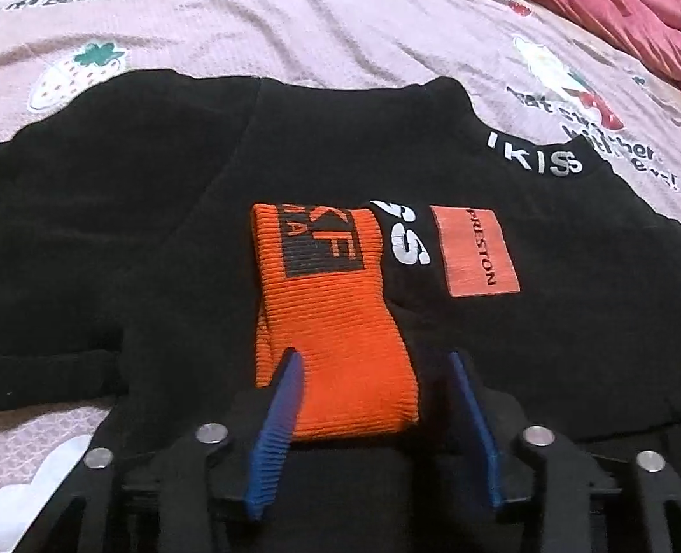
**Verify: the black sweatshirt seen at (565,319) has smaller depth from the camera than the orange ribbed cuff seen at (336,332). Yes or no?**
No.

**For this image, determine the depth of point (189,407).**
About 104mm.

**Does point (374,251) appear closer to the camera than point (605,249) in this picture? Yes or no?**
Yes.

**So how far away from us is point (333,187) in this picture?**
About 164mm.

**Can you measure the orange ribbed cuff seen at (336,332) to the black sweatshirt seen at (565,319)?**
About 113mm.

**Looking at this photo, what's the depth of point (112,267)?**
About 114mm.

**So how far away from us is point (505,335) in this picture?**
About 153mm.

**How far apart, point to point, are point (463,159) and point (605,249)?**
About 108mm.

